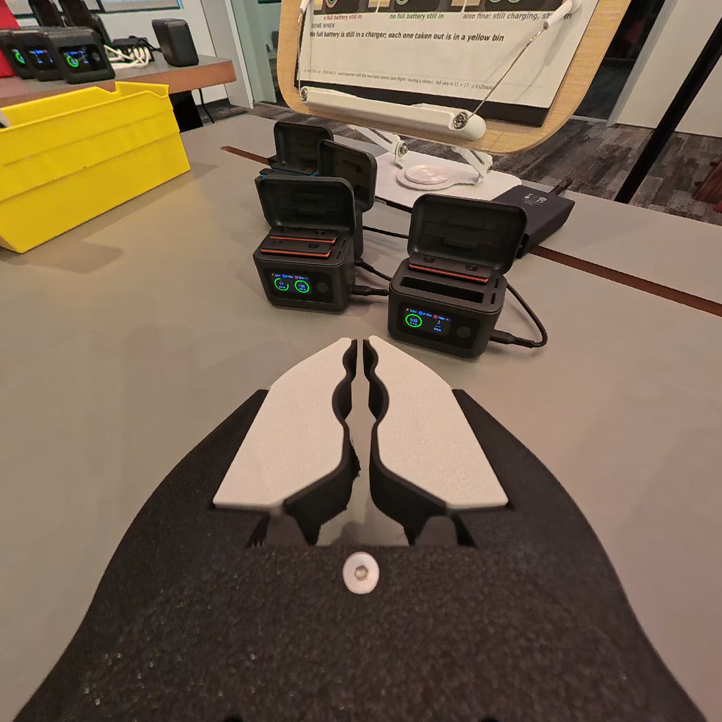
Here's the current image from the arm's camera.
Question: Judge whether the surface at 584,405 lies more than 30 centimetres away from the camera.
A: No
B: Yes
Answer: A

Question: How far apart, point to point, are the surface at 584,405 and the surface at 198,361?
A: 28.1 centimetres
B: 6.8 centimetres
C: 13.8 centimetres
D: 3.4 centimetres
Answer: A

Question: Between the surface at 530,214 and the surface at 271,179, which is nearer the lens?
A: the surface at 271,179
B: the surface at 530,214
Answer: A

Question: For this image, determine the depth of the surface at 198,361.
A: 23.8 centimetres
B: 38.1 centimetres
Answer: A

